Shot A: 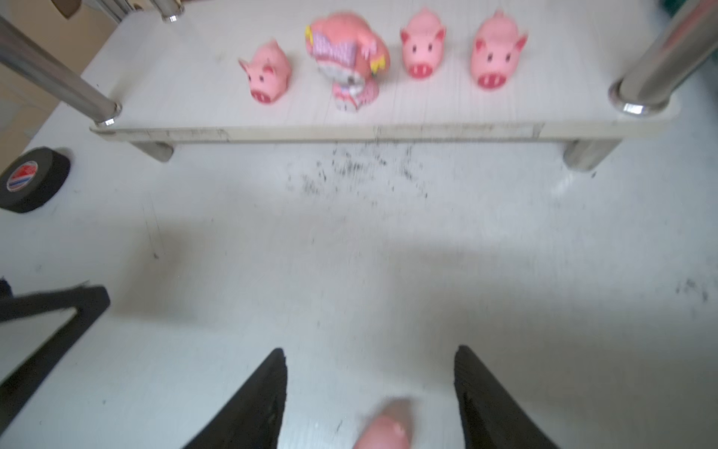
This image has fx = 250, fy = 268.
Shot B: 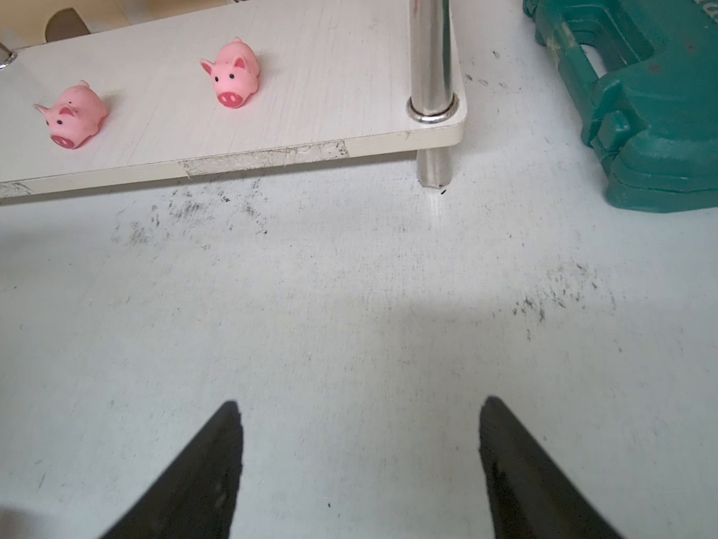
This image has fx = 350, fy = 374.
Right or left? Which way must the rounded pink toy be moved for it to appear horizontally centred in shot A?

left

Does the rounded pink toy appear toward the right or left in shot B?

left

